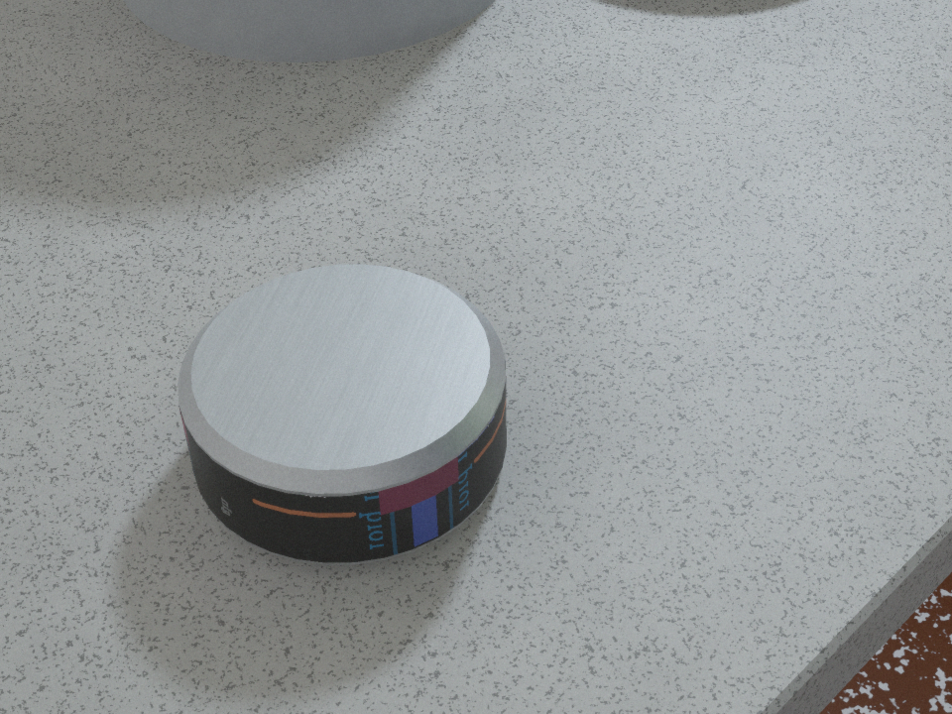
Note to self: check how much farther the point at [513, 341] is from the camera than the can at [345, 414]. Measure in metres.
The depth of the point at [513, 341] exceeds that of the can at [345, 414] by 0.070 m.
What's the camera's distance to the point at [302, 496], in metres?
Along the camera's viewing axis, the point at [302, 496] is 0.359 m out.
Determine whether the point at [377, 497] is located at a distance greater than 0.28 m from the camera. Yes or no?
yes
farther from camera: the point at [609, 265] or the point at [460, 425]?
Seen from the camera, of the point at [609, 265] and the point at [460, 425] the further one is the point at [609, 265].
depth of the point at [384, 439]
Measure in metres.
Along the camera's viewing axis, the point at [384, 439] is 0.365 m out.
